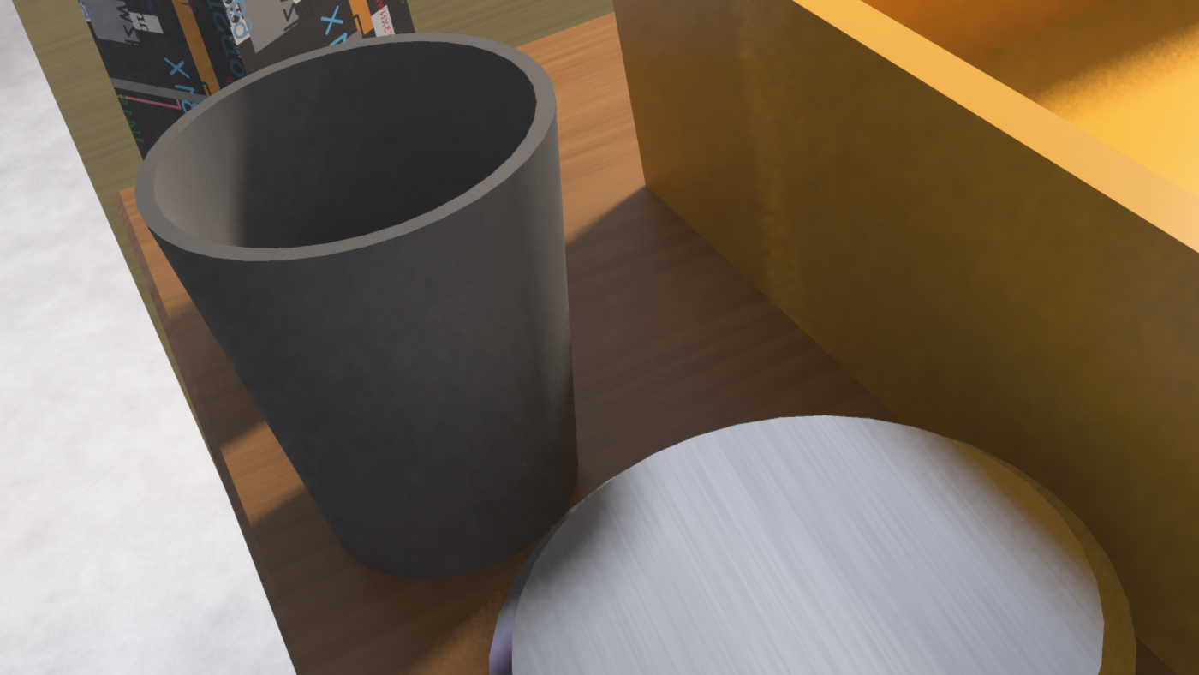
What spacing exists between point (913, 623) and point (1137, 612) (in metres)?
0.052

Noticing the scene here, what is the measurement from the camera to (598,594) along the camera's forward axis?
211 millimetres

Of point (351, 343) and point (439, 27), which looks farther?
point (439, 27)

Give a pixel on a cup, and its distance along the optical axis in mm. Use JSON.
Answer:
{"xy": [399, 319], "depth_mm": 225}

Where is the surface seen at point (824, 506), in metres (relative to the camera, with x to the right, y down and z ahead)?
(0.032, 0.024, 0.217)

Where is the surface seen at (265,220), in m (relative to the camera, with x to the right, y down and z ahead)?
(-0.058, -0.020, 0.269)

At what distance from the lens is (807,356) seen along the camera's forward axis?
299mm

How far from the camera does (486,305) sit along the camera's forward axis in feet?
0.761

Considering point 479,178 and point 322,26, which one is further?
point 322,26

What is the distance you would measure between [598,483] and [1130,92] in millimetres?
161

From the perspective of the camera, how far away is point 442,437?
244 millimetres

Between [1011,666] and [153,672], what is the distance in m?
1.070

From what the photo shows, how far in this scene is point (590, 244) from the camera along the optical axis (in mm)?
343

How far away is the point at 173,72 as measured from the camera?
0.292 meters

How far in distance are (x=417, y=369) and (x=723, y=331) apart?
0.093 meters

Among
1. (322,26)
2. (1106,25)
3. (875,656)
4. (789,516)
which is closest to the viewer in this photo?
(875,656)

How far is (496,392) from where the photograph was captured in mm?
244

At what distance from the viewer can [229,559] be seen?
1249 mm
